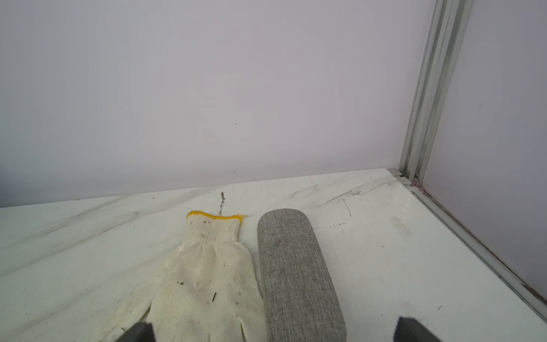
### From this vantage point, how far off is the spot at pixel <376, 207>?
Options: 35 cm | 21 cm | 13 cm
35 cm

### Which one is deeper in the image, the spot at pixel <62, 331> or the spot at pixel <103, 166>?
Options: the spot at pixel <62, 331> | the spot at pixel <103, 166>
the spot at pixel <103, 166>

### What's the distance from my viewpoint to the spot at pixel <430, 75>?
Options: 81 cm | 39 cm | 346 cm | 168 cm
39 cm

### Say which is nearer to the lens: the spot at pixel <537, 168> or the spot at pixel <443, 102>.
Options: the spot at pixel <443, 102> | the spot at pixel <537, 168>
the spot at pixel <537, 168>

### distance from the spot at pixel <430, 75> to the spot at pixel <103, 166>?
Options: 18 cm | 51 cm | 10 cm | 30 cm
51 cm

